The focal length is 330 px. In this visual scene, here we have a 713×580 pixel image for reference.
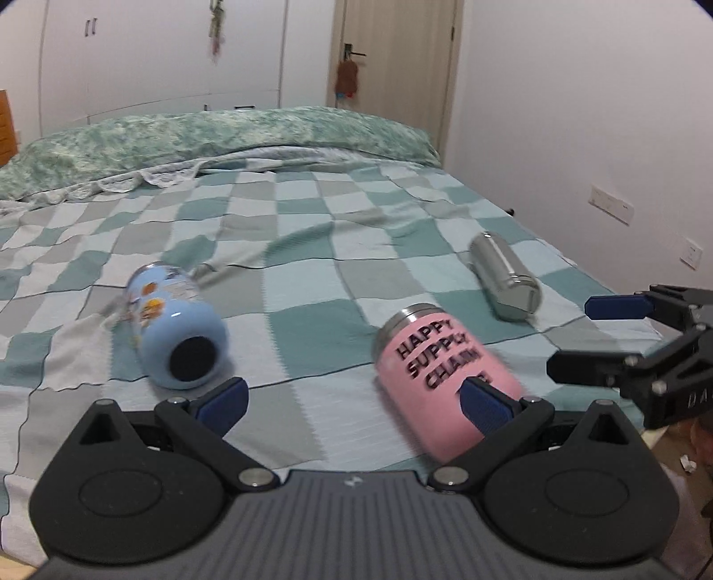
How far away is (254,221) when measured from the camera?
0.560m

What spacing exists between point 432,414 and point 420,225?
439 mm

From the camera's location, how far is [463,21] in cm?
168.7

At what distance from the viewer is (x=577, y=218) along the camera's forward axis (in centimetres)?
135.1

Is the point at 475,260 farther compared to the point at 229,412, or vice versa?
the point at 475,260

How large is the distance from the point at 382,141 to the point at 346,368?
89.1 centimetres

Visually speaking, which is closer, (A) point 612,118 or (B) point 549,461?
(B) point 549,461

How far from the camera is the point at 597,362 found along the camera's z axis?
0.129m

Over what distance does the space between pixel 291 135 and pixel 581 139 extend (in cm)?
135.8

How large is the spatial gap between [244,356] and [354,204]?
18.09 inches

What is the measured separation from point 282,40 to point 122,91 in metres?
1.046

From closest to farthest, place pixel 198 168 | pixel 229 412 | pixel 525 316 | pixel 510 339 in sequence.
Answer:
1. pixel 229 412
2. pixel 510 339
3. pixel 525 316
4. pixel 198 168

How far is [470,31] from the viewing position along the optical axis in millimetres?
1699

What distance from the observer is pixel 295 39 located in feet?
5.097

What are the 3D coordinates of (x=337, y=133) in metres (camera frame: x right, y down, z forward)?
(-0.062, -0.496, 0.921)

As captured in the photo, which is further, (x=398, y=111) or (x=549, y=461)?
(x=398, y=111)

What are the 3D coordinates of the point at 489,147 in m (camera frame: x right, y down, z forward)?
(0.854, -0.975, 1.884)

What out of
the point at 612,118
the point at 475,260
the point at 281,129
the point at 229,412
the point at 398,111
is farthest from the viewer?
the point at 398,111

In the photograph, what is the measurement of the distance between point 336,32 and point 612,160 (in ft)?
5.651

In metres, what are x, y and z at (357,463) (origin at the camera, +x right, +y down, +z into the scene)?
(0.000, 0.119, 0.219)

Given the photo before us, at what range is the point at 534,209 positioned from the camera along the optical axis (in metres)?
1.630

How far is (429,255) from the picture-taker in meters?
0.510

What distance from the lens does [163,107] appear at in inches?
60.63
